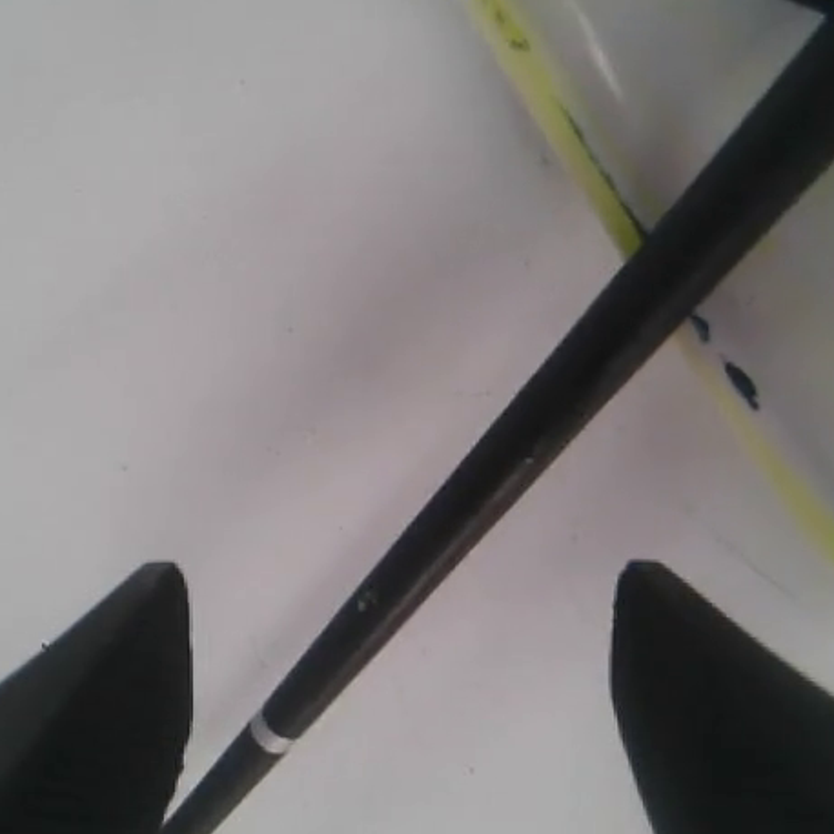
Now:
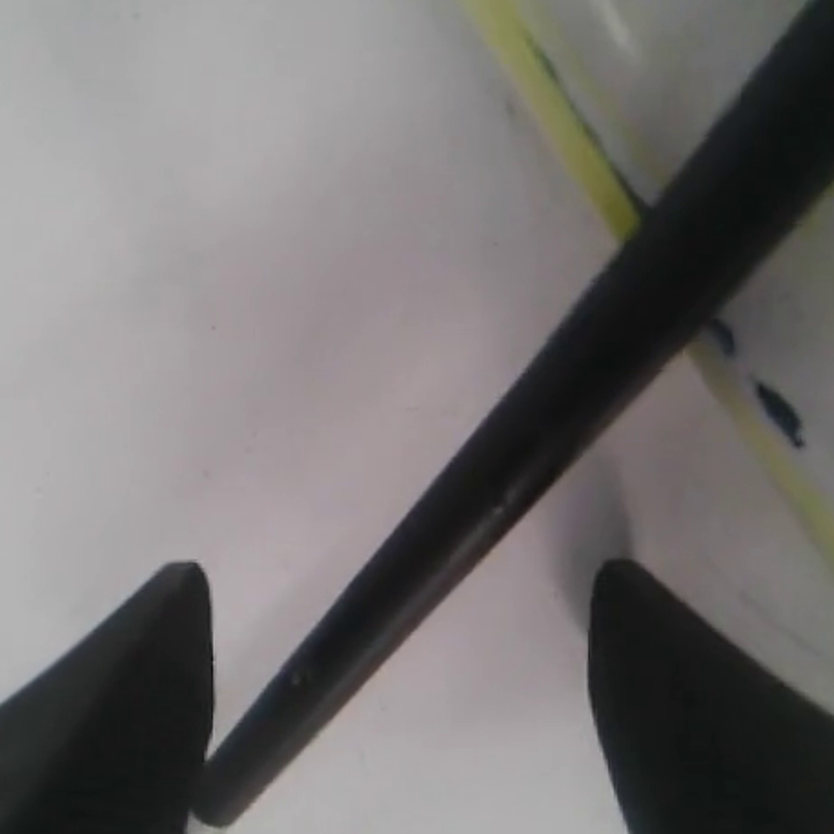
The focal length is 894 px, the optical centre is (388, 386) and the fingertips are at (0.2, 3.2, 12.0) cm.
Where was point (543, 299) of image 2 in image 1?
[562, 303]
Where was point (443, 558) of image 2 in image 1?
[484, 501]
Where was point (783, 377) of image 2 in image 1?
[747, 358]
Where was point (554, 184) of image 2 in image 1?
[574, 214]
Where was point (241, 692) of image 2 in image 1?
[315, 618]
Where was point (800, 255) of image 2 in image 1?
[760, 265]
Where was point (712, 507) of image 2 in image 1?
[691, 463]
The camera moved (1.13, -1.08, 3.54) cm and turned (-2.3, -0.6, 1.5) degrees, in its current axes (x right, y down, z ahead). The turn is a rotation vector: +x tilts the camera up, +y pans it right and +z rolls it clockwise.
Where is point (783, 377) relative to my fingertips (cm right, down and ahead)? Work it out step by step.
In image 1: (747, 358)
Lens distortion: small
Without the rotation = (747, 358) rotated by (2.3, 0.6, -1.5) degrees = (757, 312)
Parallax in y = 312 - 377 = -65 px
Pixels from centre = 312 - 386 = -74 px
Depth = (focal length · move down - pixels from centre · move ahead) / parallax = (894 · (-1.08) - (-74) · 3.54) / (-65) = (-965.52 - (-261.96)) / (-65) = -703.56 / (-65) = 10.8 cm
Right of the camera = (x - centre x) · depth / focal length = (783 - 388) · 10.8 / 894 = 4.8 cm
Down from the camera = (y - centre y) · depth / focal length = (377 - 386) · 10.8 / 894 = -0.1 cm
From the fingertips = (right, down, depth) - fingertips = (4.8, -0.1, 10.8) - (0.2, 3.2, 12.0) = (4.6, -3.3, -1.2) cm
Between the fingers? no
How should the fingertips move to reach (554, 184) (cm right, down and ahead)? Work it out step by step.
In image 1: (574, 214)
Lens distortion: small
Without the rotation = (574, 214) rotated by (2.3, 0.6, -1.5) degrees = (580, 171)
Parallax in x = 580 - 554 = 26 px
Pixels from centre = 580 - 388 = 192 px
Depth = (focal length · move right - pixels from centre · move ahead) / parallax = (894 · 1.13 - 192 · 3.54) / 26 = (1010.22 - 679.68) / 26 = 330.54 / 26 = 12.7 cm
Right of the camera = (x - centre x) · depth / focal length = (554 - 388) · 12.7 / 894 = 2.4 cm
Down from the camera = (y - centre y) · depth / focal length = (184 - 386) · 12.7 / 894 = -2.9 cm
From the fingertips = (right, down, depth) - fingertips = (2.4, -2.9, 12.7) - (0.2, 3.2, 12.0) = (2.2, -6.1, 0.7) cm
Between the fingers? no
